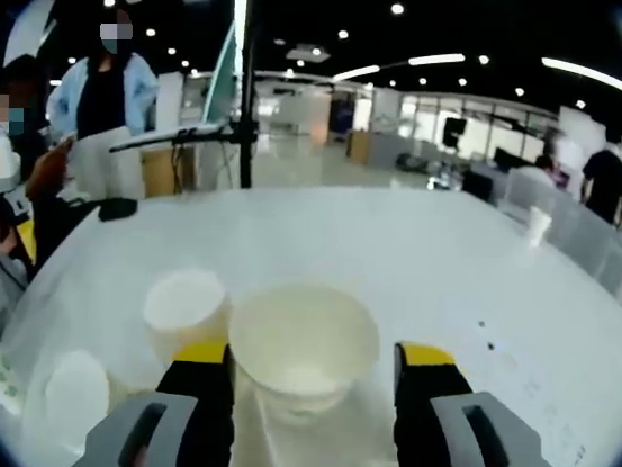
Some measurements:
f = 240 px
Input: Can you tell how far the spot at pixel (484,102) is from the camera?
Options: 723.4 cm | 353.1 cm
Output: 353.1 cm
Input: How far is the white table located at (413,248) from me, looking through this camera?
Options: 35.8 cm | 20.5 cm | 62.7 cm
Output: 35.8 cm
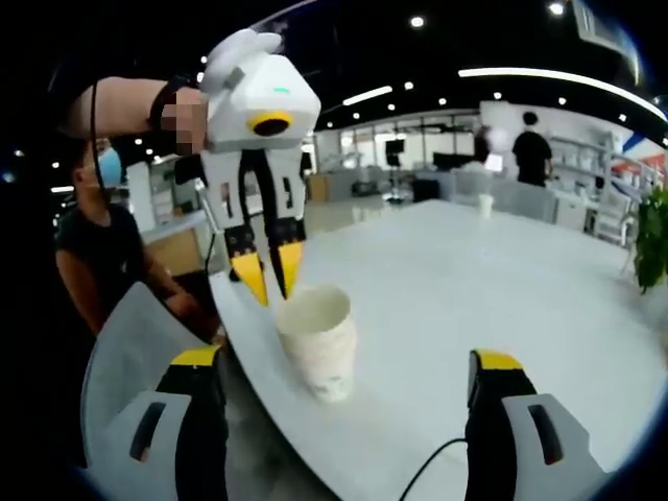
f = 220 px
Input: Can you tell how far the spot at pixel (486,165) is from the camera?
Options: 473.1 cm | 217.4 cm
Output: 217.4 cm
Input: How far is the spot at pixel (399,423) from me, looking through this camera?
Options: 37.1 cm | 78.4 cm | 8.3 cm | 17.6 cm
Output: 17.6 cm
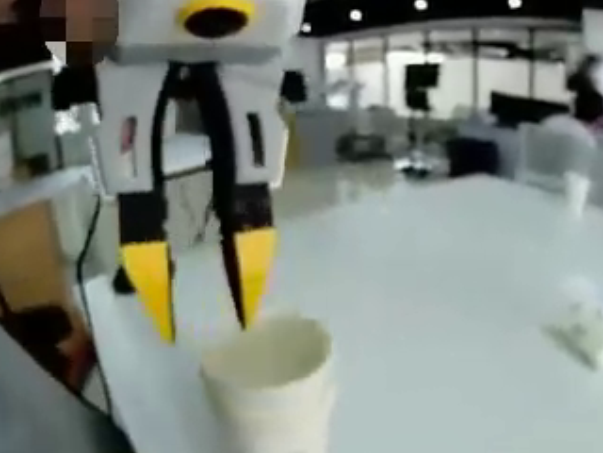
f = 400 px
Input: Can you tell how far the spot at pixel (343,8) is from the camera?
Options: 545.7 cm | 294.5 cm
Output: 545.7 cm
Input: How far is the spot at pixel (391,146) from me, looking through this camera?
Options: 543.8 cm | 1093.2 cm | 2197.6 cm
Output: 543.8 cm
